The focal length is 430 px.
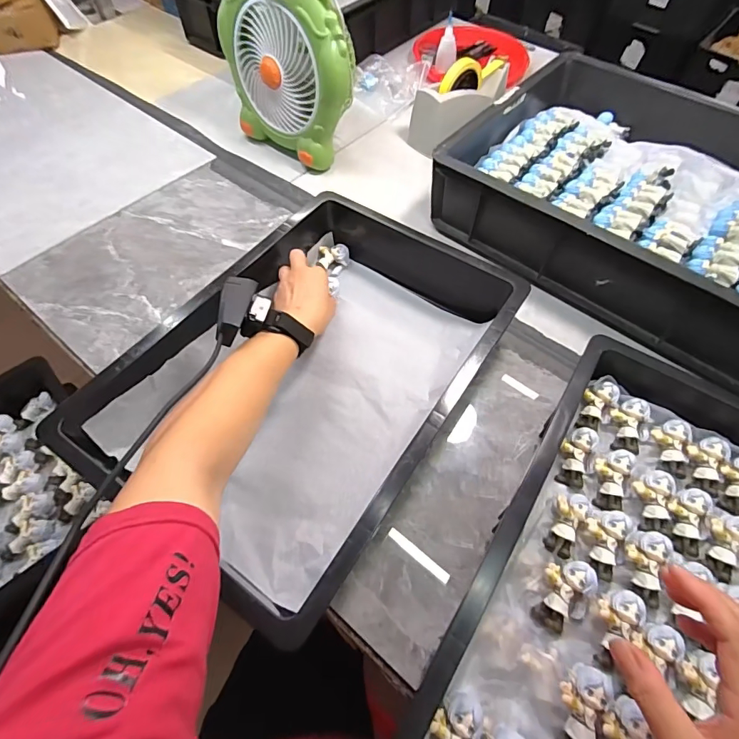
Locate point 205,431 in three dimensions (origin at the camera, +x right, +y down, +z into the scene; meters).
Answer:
(-0.122, 0.046, 0.317)

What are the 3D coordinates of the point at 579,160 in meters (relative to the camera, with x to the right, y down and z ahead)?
(0.316, -0.314, 0.641)

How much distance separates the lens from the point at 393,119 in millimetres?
807

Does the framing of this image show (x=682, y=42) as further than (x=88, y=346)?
Yes

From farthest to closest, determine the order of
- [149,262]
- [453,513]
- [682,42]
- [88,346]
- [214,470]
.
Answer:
[682,42]
[149,262]
[88,346]
[453,513]
[214,470]

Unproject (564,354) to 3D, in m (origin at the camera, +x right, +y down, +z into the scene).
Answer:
(0.251, -0.020, 0.547)

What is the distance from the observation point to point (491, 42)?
0.910 m

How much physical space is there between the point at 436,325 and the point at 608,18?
5.716 feet

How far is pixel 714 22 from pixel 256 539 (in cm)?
209.3

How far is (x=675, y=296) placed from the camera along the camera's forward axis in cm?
49.3

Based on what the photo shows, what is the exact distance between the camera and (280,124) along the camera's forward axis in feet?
2.330

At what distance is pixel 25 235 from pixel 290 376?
490mm

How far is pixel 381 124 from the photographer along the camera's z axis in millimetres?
802

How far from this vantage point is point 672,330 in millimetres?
522

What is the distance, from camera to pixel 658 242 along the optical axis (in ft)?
1.789

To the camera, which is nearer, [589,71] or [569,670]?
[569,670]

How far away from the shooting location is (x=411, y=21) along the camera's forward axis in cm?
95.1

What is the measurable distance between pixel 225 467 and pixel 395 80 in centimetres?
83.7

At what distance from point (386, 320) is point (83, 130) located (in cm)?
67.7

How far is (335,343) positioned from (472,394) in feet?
0.593

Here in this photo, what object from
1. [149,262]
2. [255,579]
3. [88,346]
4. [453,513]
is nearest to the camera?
[255,579]

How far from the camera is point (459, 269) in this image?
0.585 metres

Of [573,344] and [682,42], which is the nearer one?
[573,344]
